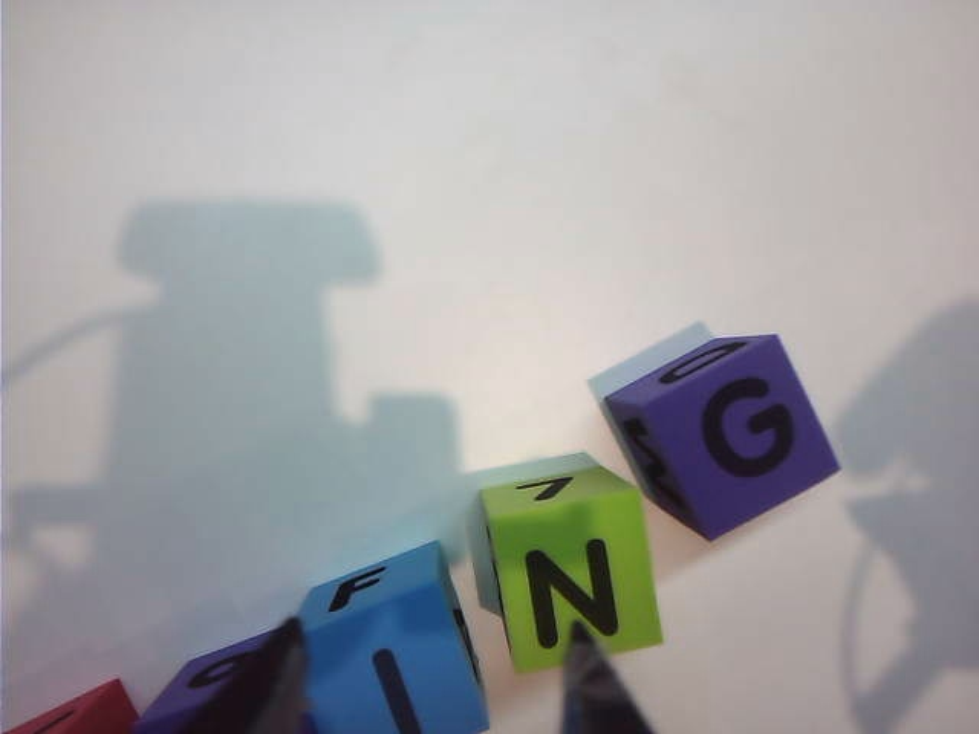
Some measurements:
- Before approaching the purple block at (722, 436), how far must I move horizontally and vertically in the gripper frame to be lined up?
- Right: 7.9 centimeters; down: 4.9 centimeters
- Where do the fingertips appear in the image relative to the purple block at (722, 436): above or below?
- Below
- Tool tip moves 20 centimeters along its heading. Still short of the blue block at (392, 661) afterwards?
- No
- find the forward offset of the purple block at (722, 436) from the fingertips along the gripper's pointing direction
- 12.2 centimeters
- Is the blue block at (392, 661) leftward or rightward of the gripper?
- Left
